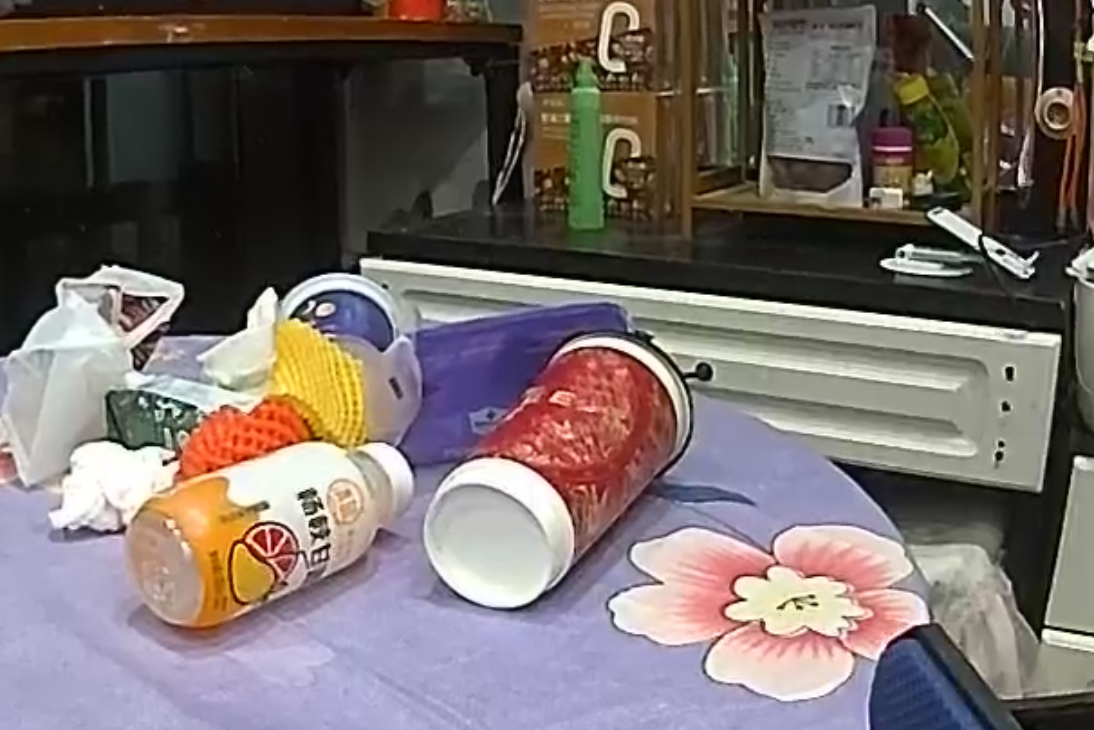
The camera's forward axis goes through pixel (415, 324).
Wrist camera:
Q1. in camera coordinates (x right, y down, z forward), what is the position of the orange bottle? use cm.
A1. [-6.3, 8.5, 44.5]

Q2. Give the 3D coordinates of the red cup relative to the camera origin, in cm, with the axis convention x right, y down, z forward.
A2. [6.2, 5.9, 47.4]

